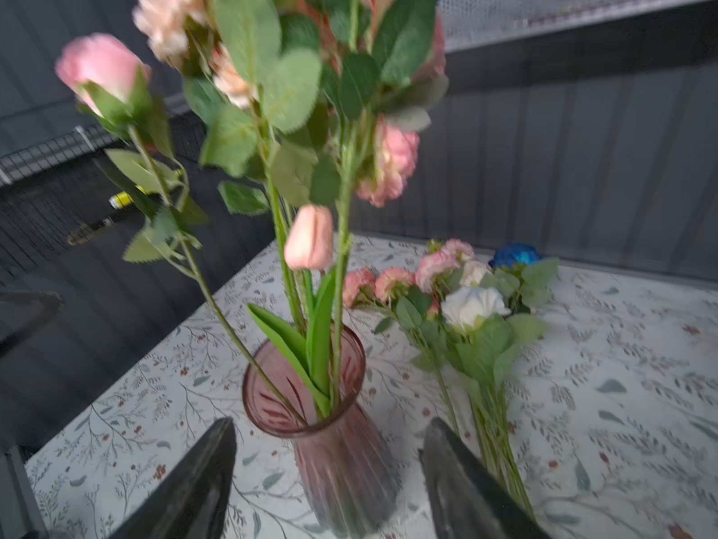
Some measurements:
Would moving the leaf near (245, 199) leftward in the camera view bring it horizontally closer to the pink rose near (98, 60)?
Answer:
Yes.
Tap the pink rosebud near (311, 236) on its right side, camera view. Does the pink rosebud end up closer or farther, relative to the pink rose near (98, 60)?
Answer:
Closer.
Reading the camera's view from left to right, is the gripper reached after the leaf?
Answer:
Yes.
